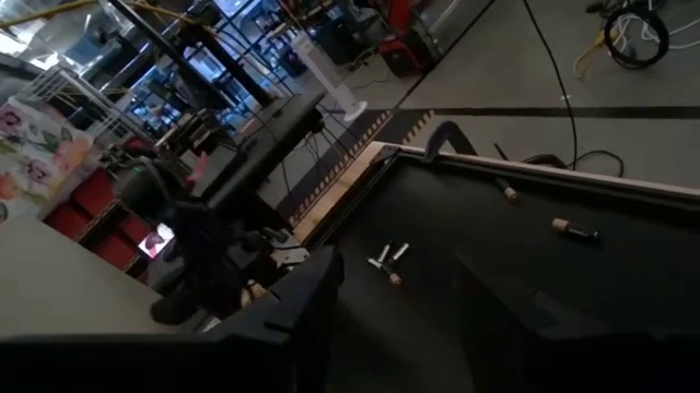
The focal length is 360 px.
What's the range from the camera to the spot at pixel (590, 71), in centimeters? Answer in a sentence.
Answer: In this image, the depth of the spot at pixel (590, 71) is roughly 188.3 centimeters.
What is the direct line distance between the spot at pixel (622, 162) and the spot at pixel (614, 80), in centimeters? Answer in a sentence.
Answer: In the real scene, the spot at pixel (622, 162) and the spot at pixel (614, 80) are separated by 58.7 centimeters, point to point.
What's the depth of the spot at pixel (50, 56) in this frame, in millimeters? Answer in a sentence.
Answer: From the lens, the spot at pixel (50, 56) is about 2885 millimeters away.
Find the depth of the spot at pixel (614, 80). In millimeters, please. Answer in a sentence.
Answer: The spot at pixel (614, 80) is at a depth of 1726 millimeters.
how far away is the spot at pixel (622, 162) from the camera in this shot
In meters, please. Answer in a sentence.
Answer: The z-distance from the camera to the spot at pixel (622, 162) is 1.399 meters.
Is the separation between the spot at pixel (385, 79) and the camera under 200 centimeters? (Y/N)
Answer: N
